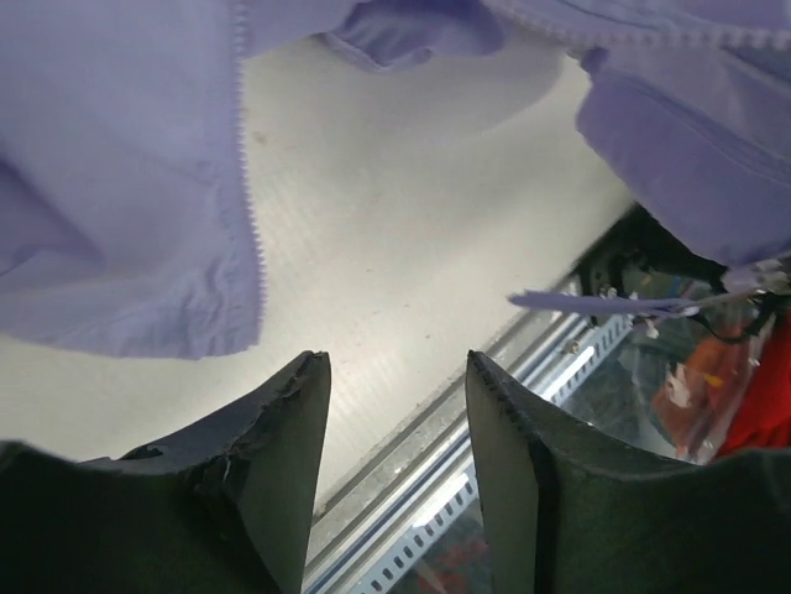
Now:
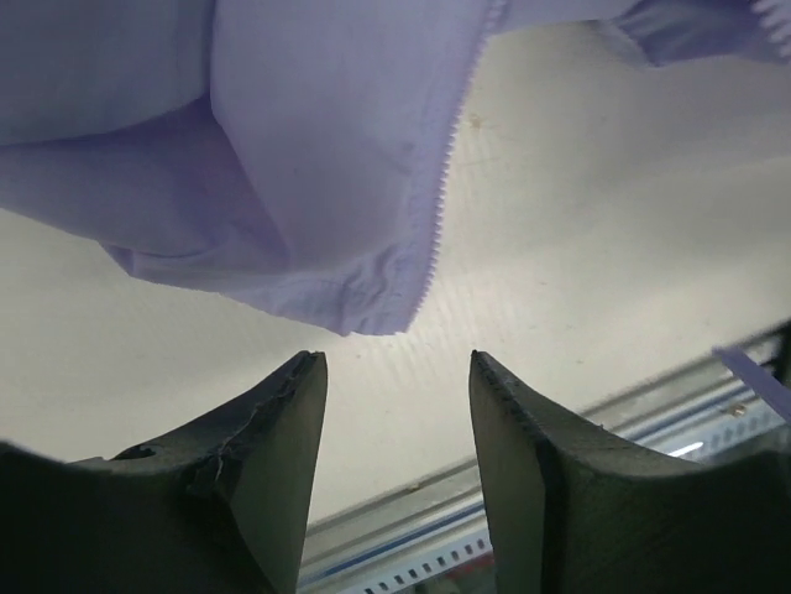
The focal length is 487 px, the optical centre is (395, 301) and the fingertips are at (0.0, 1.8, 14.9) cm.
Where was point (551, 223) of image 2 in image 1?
[355, 215]
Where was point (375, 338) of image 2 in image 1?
[229, 357]
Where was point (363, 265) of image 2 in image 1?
[195, 283]
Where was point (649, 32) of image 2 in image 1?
[369, 41]
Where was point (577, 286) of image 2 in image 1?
[399, 267]
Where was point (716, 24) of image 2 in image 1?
[412, 25]
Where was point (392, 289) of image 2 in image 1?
[231, 303]
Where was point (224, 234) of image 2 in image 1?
[29, 250]
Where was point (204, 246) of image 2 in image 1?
[9, 264]
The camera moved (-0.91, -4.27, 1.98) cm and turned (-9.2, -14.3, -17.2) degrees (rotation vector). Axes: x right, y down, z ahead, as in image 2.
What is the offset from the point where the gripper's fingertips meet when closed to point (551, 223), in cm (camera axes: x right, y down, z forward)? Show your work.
In image 1: (355, 215)
Lens distortion: small
Without the rotation = (355, 215) rotated by (9.2, 14.3, 17.2) degrees = (518, 140)
Parallax in y = 140 - 223 = -83 px
Pixels from centre = 140 - 301 = -161 px
Depth = (focal length · move down - pixels from centre · move ahead) / parallax = (487 · (-4.27) - (-161) · 1.98) / (-83) = (-2079.49 - (-318.78)) / (-83) = -1760.71 / (-83) = 21.2 cm
Right of the camera = (x - centre x) · depth / focal length = (551 - 395) · 21.2 / 487 = 6.8 cm
Down from the camera = (y - centre y) · depth / focal length = (223 - 301) · 21.2 / 487 = -3.4 cm
From the fingertips = (right, down, depth) - fingertips = (6.8, -3.4, 21.2) - (0.0, 1.8, 14.9) = (6.8, -5.2, 6.3) cm
Is that point where the fingertips would close? no
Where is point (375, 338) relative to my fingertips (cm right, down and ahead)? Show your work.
In image 1: (229, 357)
Lens distortion: small
Without the rotation = (229, 357) rotated by (9.2, 14.3, 17.2) degrees = (358, 247)
Parallax in y = 247 - 338 = -91 px
Pixels from centre = 247 - 301 = -54 px
Depth = (focal length · move down - pixels from centre · move ahead) / parallax = (487 · (-4.27) - (-54) · 1.98) / (-91) = (-2079.49 - (-106.92)) / (-91) = -1972.57 / (-91) = 21.7 cm
Right of the camera = (x - centre x) · depth / focal length = (375 - 395) · 21.7 / 487 = -0.9 cm
Down from the camera = (y - centre y) · depth / focal length = (338 - 301) · 21.7 / 487 = 1.6 cm
From the fingertips = (right, down, depth) - fingertips = (-0.9, 1.6, 21.7) - (0.0, 1.8, 14.9) = (-0.9, -0.2, 6.8) cm
Is that point where the fingertips would close? no
